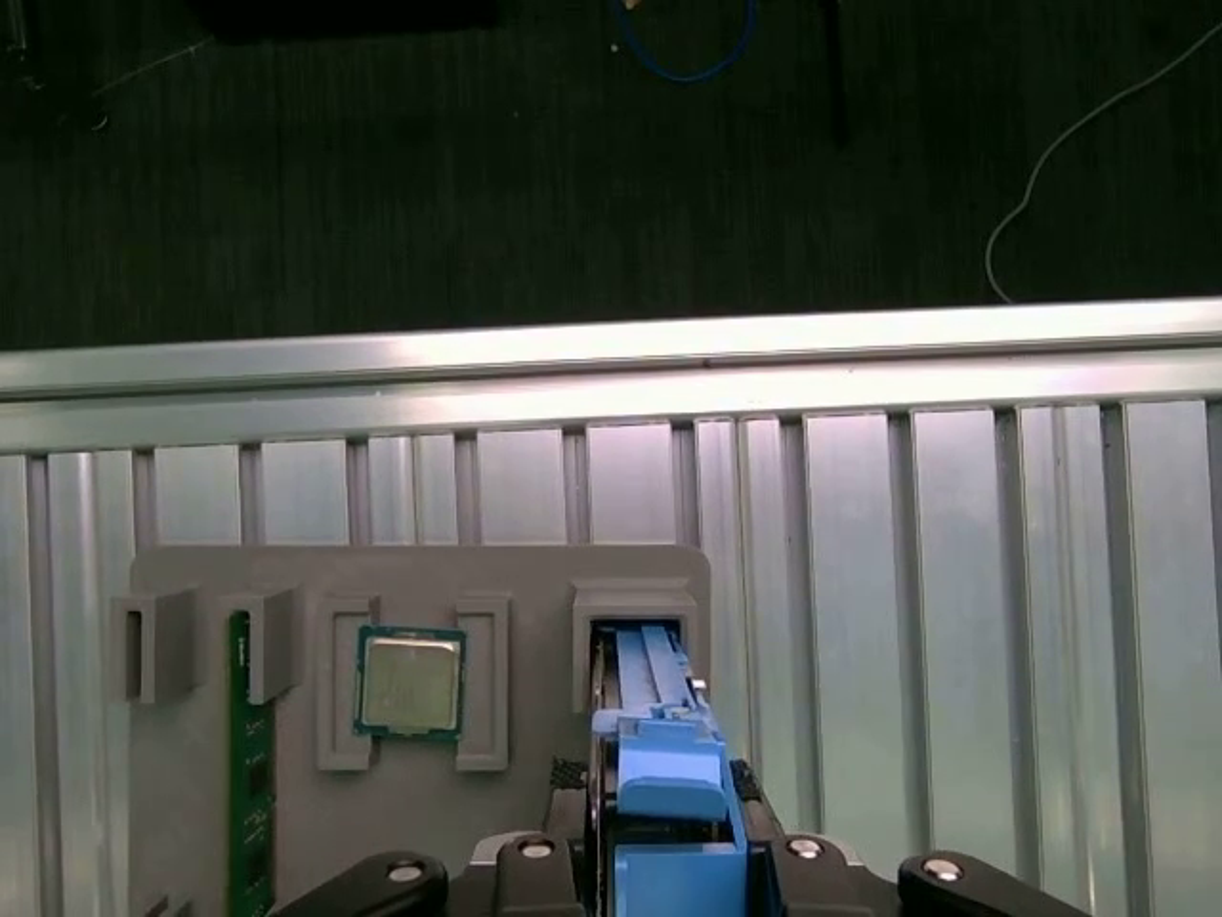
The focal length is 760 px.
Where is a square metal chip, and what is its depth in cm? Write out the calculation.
Pixel: (409, 667)
Edges: (407, 736), (413, 629)
Size in the image = √((413 - 407)² + (736 - 629)²) = 107 px
Physical size ≈ 3.6 cm
Depth = focal length · physical size / size in the image = 760 · 3.6 / 107 = 25.6 cm
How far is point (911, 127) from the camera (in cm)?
110.1
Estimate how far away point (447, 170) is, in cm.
108.9
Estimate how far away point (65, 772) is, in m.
0.272
